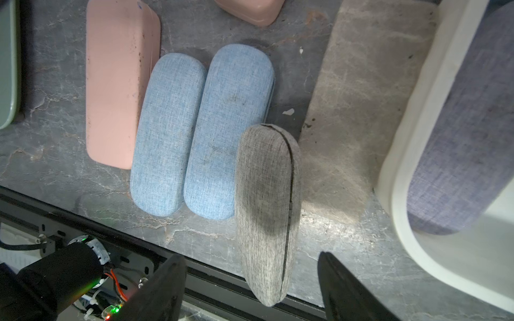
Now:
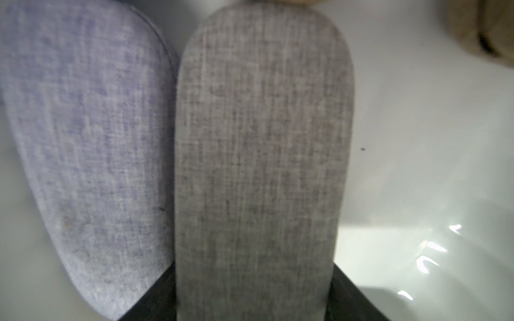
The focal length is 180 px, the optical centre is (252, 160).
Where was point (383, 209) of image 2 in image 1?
out of view
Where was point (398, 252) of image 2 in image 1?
out of view
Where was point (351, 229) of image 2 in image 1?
out of view
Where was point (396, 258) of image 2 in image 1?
out of view
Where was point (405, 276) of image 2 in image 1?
out of view
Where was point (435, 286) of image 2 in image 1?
out of view
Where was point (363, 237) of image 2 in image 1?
out of view
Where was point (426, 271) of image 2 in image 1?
out of view
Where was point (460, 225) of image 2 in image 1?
out of view
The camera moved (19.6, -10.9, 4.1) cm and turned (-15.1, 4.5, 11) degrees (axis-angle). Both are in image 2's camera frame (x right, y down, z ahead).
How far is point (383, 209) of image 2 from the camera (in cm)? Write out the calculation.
In image 1: out of view, so can't triangulate
Estimated depth ≈ 10.0 cm
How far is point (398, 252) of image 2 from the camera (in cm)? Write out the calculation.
In image 1: out of view, so can't triangulate
Estimated depth ≈ 11.0 cm
